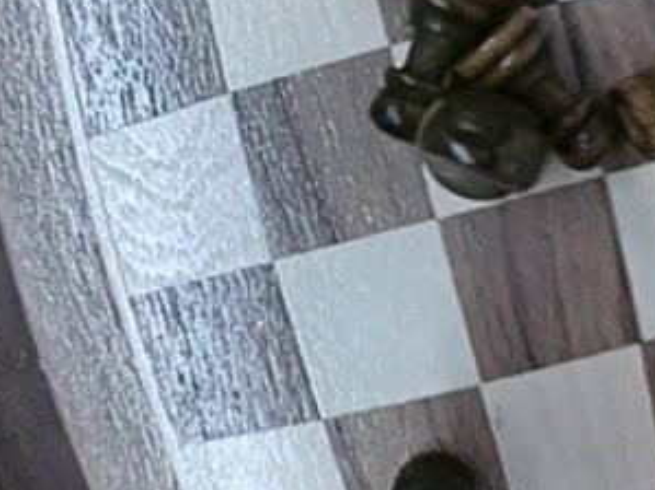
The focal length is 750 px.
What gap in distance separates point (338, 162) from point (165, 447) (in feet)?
0.22

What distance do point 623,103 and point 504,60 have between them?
0.02 m

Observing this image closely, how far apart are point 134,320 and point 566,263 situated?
8.0 cm

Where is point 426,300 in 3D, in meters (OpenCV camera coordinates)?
(0.017, 0.010, 0.128)

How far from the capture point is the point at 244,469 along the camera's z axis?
14.0 cm

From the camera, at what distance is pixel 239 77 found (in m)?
0.13

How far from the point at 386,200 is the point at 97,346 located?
64 mm

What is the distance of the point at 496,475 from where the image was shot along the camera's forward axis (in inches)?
5.14

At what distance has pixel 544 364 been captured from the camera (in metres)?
0.13

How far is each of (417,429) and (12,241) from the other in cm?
8.7

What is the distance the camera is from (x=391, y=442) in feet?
0.44

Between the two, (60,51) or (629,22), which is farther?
(60,51)

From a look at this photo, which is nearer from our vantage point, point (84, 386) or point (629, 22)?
point (629, 22)

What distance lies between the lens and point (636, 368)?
123 millimetres

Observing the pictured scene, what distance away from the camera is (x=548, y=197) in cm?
12.1

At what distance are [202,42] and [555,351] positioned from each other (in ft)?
0.27

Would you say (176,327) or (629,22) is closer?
(629,22)

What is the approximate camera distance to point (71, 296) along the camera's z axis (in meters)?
0.14

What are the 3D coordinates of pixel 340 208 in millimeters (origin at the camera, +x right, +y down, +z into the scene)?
(2, -6, 128)

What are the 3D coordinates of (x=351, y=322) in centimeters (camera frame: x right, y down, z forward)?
(0.4, 1.4, 13.1)

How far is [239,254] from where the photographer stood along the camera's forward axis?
0.436 feet
